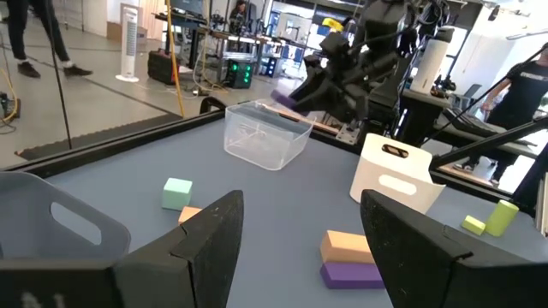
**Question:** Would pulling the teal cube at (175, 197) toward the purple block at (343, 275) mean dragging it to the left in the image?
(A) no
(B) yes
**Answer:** A

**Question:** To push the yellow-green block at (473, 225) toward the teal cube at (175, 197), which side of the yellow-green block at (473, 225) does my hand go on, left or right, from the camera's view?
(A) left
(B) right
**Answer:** B

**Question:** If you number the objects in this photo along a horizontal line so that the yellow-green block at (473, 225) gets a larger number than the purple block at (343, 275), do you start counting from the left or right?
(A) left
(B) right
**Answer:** A

